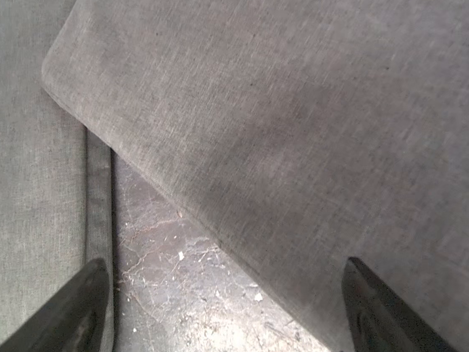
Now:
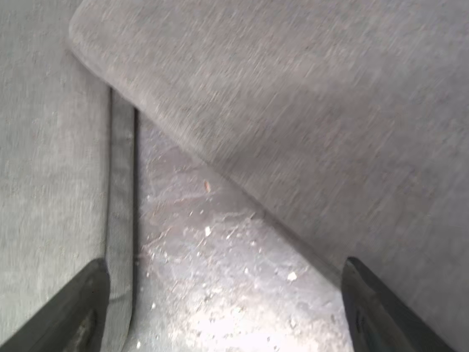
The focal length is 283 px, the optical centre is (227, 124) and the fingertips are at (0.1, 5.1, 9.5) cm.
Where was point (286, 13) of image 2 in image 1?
[233, 51]
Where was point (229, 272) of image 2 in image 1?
[202, 295]
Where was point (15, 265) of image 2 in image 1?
[1, 298]
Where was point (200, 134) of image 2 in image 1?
[159, 169]
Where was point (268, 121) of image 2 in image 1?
[220, 154]
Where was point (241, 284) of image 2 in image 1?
[213, 307]
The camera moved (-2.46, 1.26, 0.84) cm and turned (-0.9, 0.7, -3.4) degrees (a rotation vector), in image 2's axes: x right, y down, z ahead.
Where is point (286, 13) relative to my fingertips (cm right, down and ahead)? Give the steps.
Same point in image 1: (233, 51)
Lens distortion: small
Corrected for the turn = (233, 51) rotated by (0.9, -0.7, 3.4) degrees = (234, 47)
Shift in x = 234 - 286 = -52 px
Pixels from centre = 234 - 227 = 7 px
Depth = (focal length * move right - pixels from centre * move ahead) / shift = (283 * (-2.46) - 7 * 0.84) / (-52) = (-696.18 - 5.88) / (-52) = -702.06 / (-52) = 13.5 cm
Right of the camera: about 2.8 cm
Down from the camera: about -4.9 cm
Offset = (right, down, depth) - fingertips = (2.8, -4.9, 13.5) - (0.1, 5.1, 9.5) = (2.7, -10.0, 4.0) cm
If I closed now, would that point be between the fingertips? no
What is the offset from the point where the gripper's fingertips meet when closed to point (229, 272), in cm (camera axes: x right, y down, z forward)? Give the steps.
Same point in image 1: (202, 295)
Lens distortion: small
Corrected for the turn = (202, 295) rotated by (0.9, -0.7, 3.4) degrees = (189, 287)
Shift in x = 189 - 229 = -40 px
Pixels from centre = 189 - 227 = -38 px
Depth = (focal length * move right - pixels from centre * move ahead) / shift = (283 * (-2.46) - (-38) * 0.84) / (-40) = (-696.18 - (-31.92)) / (-40) = -664.26 / (-40) = 16.6 cm
Right of the camera: about 0.1 cm
Down from the camera: about 8.1 cm
Offset = (right, down, depth) - fingertips = (0.1, 8.1, 16.6) - (0.1, 5.1, 9.5) = (0.0, 3.0, 7.1) cm
If I closed now, would that point be between the fingertips? no
